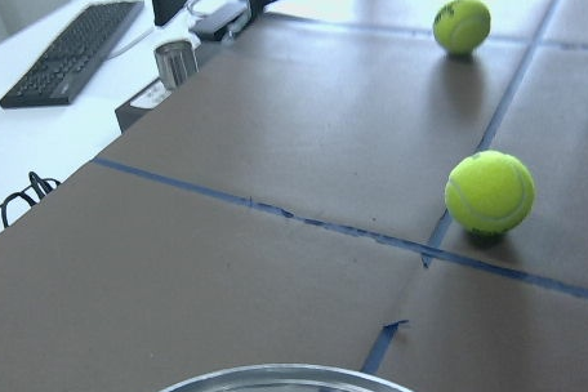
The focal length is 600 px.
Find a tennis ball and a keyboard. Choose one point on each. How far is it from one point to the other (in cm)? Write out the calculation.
Tennis ball: at (489, 190), depth: about 47.0 cm
Keyboard: at (76, 52), depth: about 120.2 cm
Offset across the image: about 60.3 cm
Depth offset = 120.2 - 47.0 = 73.2 cm
Straight-line distance = sqrt(offset across the image^2 + depth offset^2) = sqrt(60.3^2 + 73.2^2) = 94.8 cm
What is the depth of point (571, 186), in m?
0.54
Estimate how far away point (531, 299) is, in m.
0.45
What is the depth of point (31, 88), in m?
1.11
